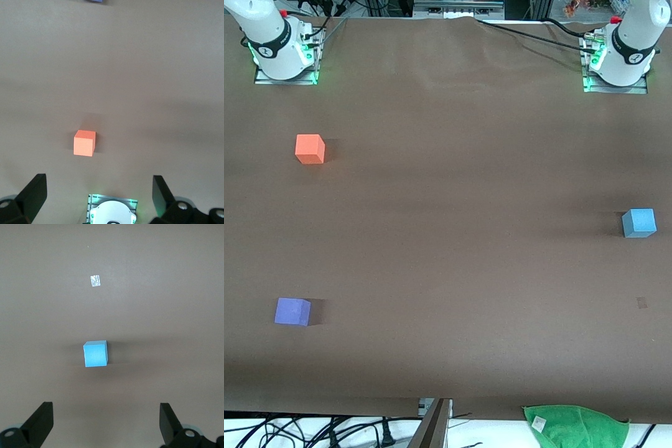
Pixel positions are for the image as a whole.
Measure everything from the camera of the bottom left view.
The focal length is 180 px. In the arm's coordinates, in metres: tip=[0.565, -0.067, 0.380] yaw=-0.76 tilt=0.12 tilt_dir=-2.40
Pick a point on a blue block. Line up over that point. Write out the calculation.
Blue block: at (96, 354)
Where the gripper would land: (116, 332)
Offset right in the picture ≈ -0.051 m
Offset up in the picture ≈ -0.045 m
Picture right, in the arm's axes = (cos(yaw), sin(yaw)) = (cos(-0.76), sin(-0.76)) = (0.725, -0.689)
Picture up, in the arm's axes = (-sin(yaw), cos(yaw)) = (0.689, 0.725)
Move = offset right × picture right + offset up × picture up = -0.051 × (0.725, -0.689) + (-0.045) × (0.689, 0.725) = (-0.068, 0.003) m
Goal = tip + move = (0.565, -0.067) + (-0.068, 0.003) = (0.497, -0.064) m
Distance to move = √((-0.068)² + 0.003²) = 0.068 m
Lined up to begin with (within 0.02 m)? 0.068 ≥ 0.02, so no
